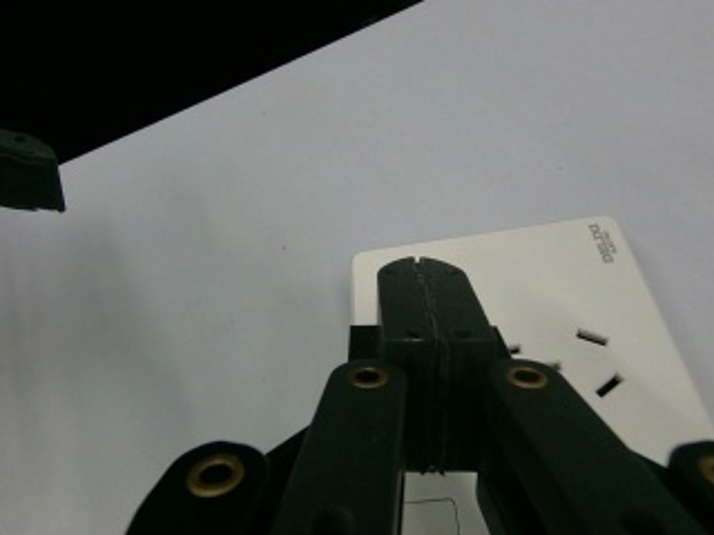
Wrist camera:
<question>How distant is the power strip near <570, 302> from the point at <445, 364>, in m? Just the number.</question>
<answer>0.076</answer>
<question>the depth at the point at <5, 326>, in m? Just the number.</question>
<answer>0.208</answer>
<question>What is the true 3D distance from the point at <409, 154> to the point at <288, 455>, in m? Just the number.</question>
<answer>0.178</answer>
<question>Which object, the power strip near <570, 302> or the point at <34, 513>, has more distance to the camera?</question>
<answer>point at <34, 513></answer>
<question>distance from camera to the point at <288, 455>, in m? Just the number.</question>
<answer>0.064</answer>
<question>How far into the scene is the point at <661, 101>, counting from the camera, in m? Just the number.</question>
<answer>0.209</answer>
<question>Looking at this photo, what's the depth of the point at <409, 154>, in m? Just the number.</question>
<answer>0.222</answer>
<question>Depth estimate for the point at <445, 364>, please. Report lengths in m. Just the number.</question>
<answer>0.076</answer>
